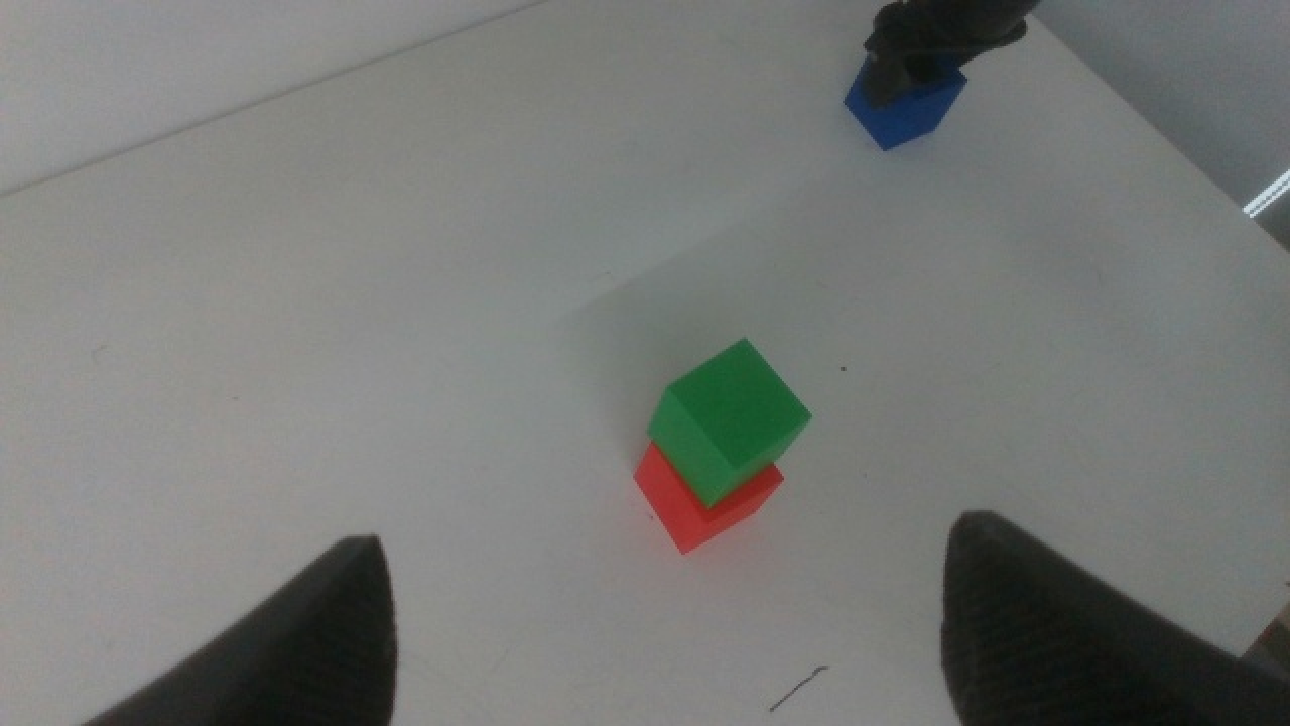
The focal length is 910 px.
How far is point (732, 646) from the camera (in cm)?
46.3
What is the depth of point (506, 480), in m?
0.495
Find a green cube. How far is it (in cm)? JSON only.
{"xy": [732, 416], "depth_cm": 39.2}
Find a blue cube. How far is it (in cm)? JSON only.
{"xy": [908, 119], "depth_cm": 63.4}
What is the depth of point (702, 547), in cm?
48.8
